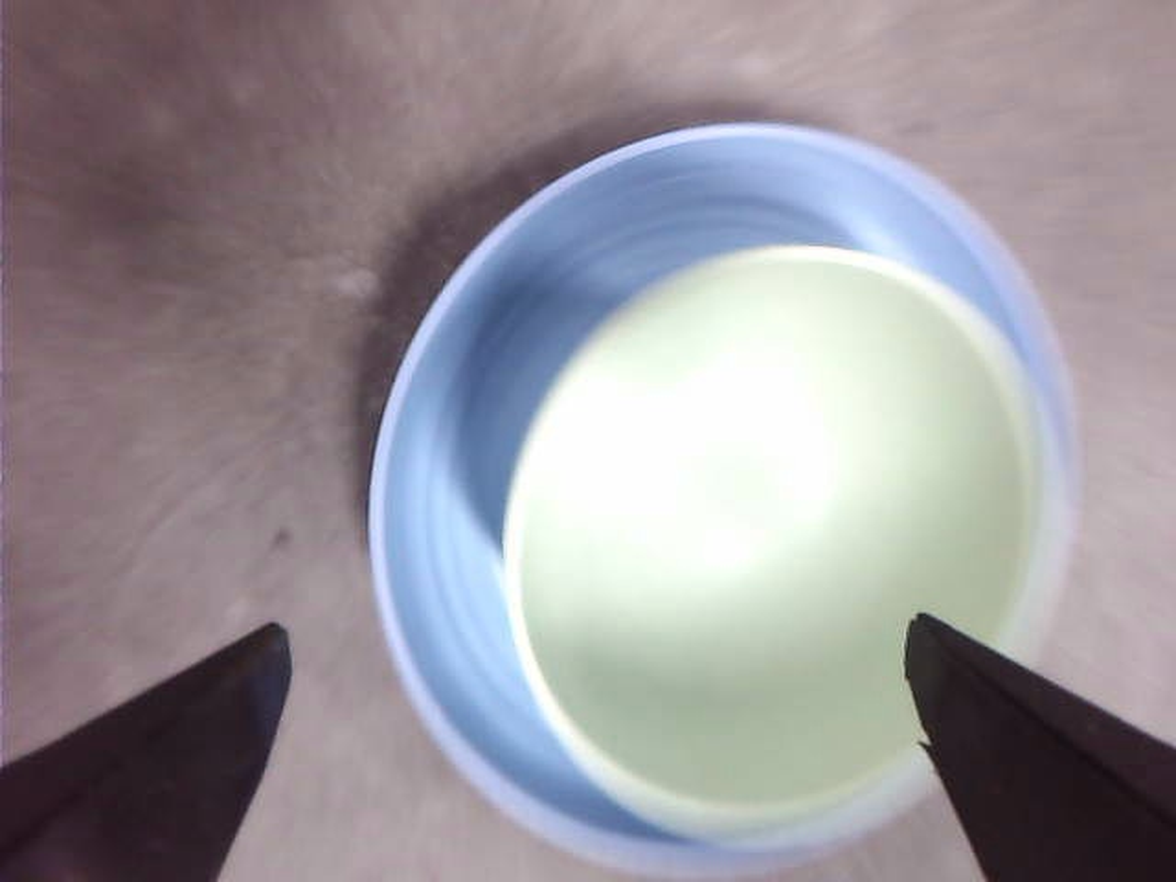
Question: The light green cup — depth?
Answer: Looks like 24.5 cm.

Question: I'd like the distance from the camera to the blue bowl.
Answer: 21.8 cm, roughly.

